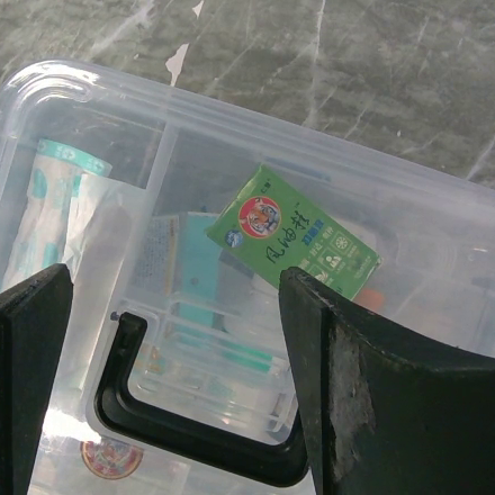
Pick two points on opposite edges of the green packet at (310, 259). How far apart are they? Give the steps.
Actual size: about 5.6 cm
Edge pixels: (234, 199), (355, 294)
Size in the image = sqrt((355 - 234)^2 + (294 - 199)^2) = 154 px
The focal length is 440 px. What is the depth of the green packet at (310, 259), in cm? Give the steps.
Distance = focal length * actual size / size in the image = 440 * 5.6 / 154 = 16.0 cm
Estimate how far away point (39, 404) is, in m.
0.121
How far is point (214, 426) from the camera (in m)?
0.156
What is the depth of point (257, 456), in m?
0.153
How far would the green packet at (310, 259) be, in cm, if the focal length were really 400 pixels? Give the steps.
Distance = focal length * actual size / size in the image = 400 * 5.6 / 154 = 14.5 cm
